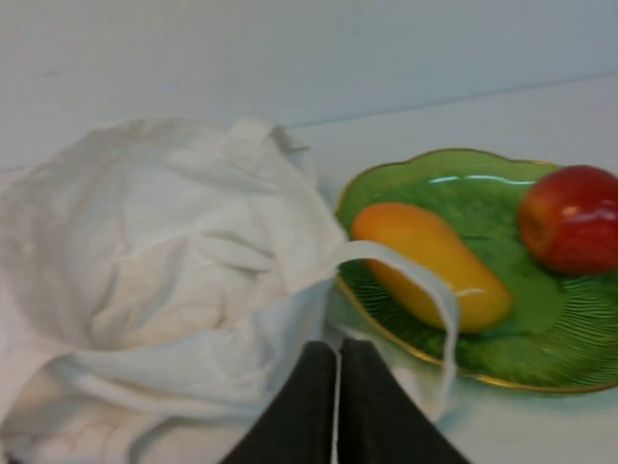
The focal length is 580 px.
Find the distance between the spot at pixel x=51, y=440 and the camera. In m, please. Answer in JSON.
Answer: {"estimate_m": 0.26}
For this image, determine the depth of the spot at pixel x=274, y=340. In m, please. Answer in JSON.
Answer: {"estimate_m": 0.27}
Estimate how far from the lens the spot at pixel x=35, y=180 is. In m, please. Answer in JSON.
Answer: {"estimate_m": 0.36}
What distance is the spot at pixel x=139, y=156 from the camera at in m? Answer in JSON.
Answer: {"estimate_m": 0.40}
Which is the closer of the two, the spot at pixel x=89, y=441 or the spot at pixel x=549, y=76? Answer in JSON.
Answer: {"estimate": "spot at pixel x=89, y=441"}
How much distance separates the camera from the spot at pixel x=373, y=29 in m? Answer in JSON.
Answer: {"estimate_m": 0.57}
